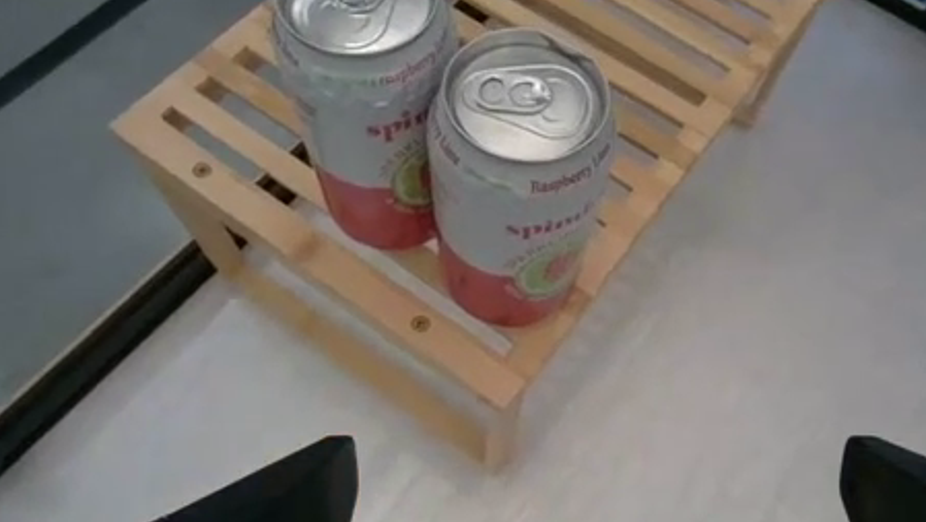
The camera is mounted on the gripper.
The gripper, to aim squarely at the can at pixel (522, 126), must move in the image up.
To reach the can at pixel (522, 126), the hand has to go left.
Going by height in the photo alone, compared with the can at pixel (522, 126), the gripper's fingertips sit lower.
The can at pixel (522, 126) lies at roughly 20.9 cm from the camera.
